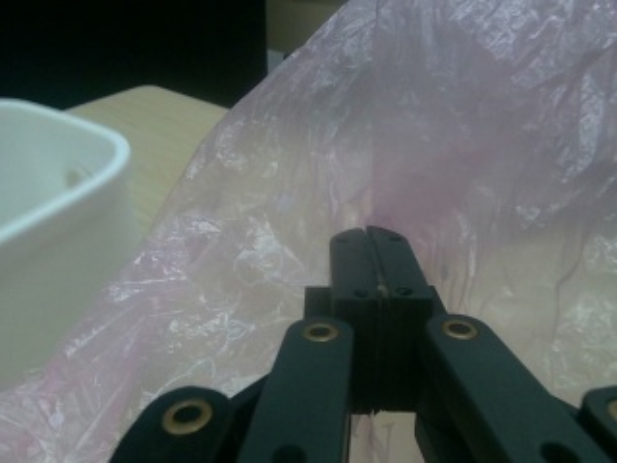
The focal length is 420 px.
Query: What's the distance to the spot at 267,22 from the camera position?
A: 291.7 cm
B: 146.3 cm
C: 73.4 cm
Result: B: 146.3 cm
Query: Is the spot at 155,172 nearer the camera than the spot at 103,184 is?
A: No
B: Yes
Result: A: No
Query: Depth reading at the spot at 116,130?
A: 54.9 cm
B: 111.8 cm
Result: A: 54.9 cm
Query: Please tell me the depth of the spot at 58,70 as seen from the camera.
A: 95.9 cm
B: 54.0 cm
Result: A: 95.9 cm
